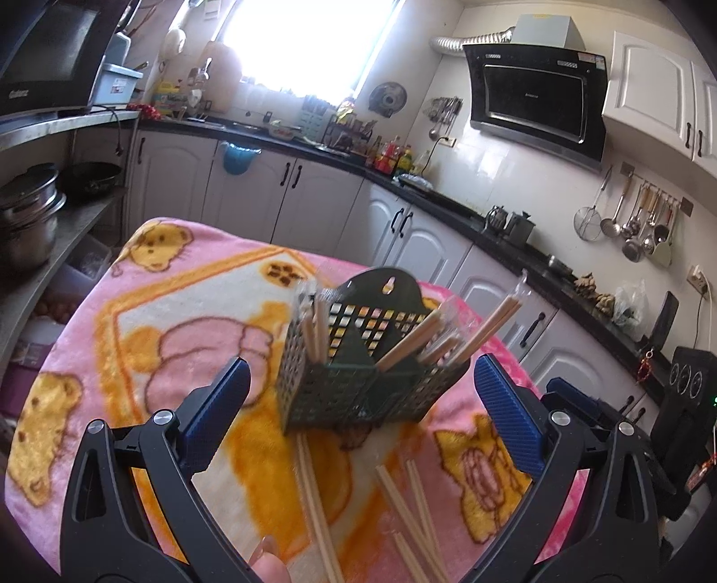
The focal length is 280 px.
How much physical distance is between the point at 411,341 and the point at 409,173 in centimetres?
184.6

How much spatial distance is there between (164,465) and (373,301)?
238 millimetres

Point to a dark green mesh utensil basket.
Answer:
(358, 381)

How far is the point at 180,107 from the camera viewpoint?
105.0 cm

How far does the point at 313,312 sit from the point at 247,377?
0.172ft

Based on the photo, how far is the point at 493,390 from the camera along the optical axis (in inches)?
3.58

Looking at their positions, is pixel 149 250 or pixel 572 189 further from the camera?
pixel 572 189

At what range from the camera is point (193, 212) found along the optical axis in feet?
3.802

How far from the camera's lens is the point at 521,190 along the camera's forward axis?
1249 mm

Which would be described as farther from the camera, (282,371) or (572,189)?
(572,189)

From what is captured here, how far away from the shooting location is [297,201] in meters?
1.397

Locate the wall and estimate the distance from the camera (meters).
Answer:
[589,259], 0.937 meters

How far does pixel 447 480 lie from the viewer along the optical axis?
24.2cm

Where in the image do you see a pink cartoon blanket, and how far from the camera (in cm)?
[148,340], 24.9 cm

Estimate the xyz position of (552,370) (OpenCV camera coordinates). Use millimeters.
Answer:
(569, 247, 633)

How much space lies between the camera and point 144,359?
0.741 ft

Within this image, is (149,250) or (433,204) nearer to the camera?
(149,250)

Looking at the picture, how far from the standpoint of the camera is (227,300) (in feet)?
1.218

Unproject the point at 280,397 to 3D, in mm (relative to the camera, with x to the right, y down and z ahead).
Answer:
(-78, 112, 256)

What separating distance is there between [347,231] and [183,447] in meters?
1.598
